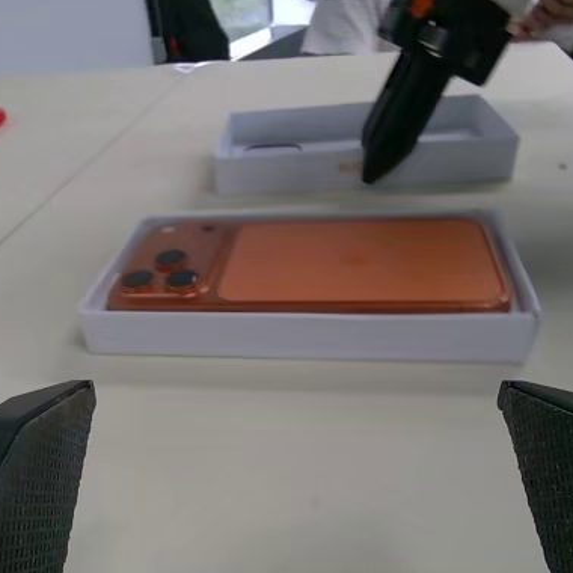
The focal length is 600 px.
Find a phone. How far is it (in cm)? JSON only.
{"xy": [352, 263], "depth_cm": 25.1}
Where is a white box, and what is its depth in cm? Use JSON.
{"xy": [478, 337], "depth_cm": 21.7}
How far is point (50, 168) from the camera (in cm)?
45.6
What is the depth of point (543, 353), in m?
0.222
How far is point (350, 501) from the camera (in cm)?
17.3
